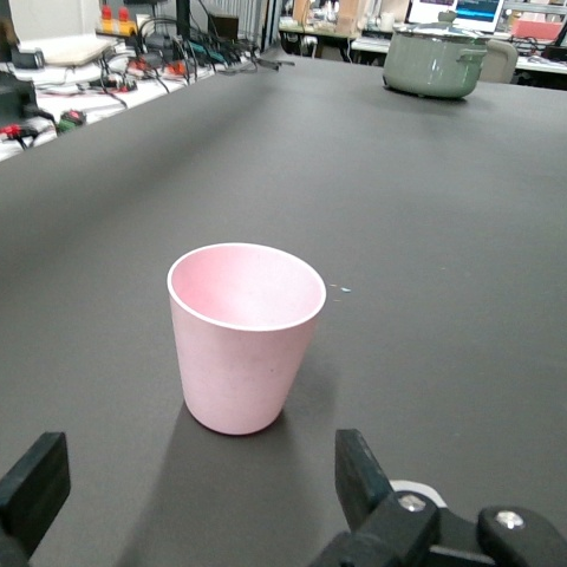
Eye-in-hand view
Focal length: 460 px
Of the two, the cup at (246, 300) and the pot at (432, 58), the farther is the pot.
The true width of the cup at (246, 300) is 6.4 centimetres.
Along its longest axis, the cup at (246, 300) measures 10.1 centimetres.
